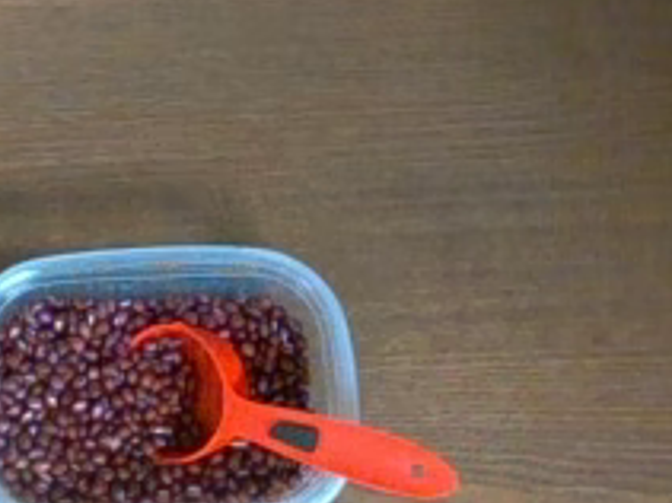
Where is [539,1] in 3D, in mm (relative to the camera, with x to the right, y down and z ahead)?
(107, -137, 592)

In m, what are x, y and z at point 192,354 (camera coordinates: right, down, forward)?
(-0.064, 0.045, 0.452)

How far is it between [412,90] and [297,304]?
6.27 inches

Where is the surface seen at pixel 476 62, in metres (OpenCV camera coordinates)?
(0.071, -0.101, 0.573)

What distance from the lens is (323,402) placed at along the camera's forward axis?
17.94 inches

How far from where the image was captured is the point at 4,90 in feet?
1.71

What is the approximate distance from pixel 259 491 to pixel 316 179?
0.557 feet

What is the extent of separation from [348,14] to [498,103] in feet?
0.30

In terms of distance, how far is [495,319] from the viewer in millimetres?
530

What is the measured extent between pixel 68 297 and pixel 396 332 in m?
0.17

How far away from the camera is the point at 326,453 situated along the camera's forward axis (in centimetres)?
40.8

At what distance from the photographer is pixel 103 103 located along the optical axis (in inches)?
20.81

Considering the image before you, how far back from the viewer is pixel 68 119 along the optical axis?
1.714 feet

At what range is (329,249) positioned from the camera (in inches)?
20.70

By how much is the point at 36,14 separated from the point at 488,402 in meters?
0.31

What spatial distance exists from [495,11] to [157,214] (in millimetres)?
218

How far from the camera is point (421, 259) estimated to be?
0.53 m

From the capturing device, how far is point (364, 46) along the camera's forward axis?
56.5 cm
